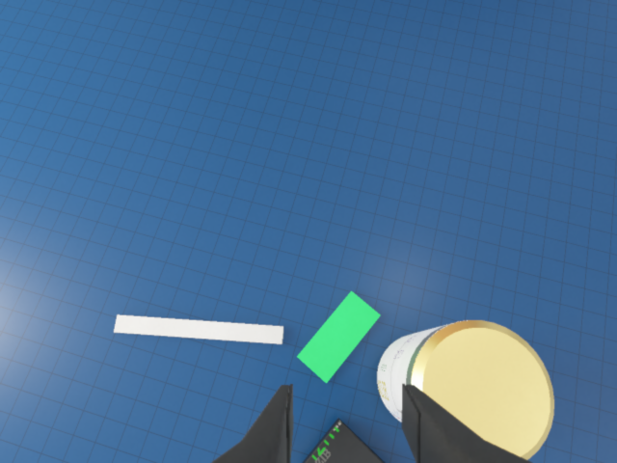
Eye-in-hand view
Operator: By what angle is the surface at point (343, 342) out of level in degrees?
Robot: 0°
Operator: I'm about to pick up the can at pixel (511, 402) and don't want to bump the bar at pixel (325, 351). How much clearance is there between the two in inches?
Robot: 0.7 inches
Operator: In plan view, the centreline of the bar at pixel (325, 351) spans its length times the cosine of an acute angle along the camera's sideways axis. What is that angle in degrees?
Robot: 49°
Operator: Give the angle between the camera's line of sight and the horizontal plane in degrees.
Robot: 73°
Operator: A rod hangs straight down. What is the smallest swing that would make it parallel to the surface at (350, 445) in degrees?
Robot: 90°
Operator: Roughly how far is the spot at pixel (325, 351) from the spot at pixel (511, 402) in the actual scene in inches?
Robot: 5.8 inches
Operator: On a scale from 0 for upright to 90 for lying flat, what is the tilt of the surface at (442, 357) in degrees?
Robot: 90°
